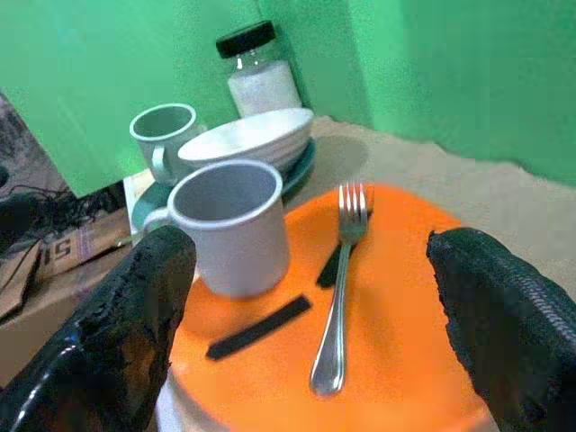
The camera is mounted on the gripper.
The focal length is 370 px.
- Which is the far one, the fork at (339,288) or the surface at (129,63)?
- Looks like the surface at (129,63).
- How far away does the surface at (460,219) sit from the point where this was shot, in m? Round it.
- Approximately 0.30 metres.
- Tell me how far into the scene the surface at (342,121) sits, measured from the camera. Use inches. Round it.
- The camera is 20 inches from the surface at (342,121).
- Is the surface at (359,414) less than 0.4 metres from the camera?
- yep
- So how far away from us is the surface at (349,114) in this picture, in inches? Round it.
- That's 19 inches.
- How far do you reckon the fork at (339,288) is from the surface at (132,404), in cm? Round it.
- Roughly 21 centimetres in a straight line.
